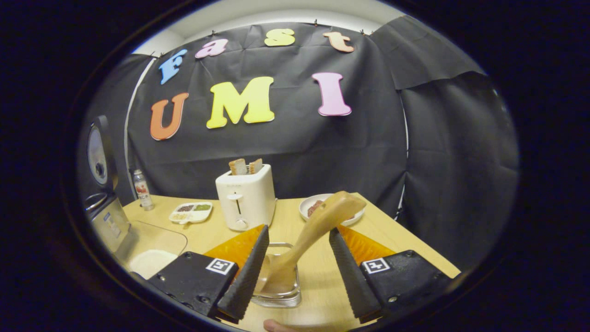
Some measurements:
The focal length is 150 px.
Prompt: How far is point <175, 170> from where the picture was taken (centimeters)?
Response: 61.5 centimeters

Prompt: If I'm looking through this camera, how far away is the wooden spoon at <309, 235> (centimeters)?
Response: 12.0 centimeters

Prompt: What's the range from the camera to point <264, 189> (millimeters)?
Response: 361 millimeters

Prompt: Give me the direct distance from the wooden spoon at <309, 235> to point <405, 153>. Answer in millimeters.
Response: 873 millimeters

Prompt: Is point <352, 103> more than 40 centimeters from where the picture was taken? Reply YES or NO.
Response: YES

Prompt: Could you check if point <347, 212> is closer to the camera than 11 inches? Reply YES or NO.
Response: YES

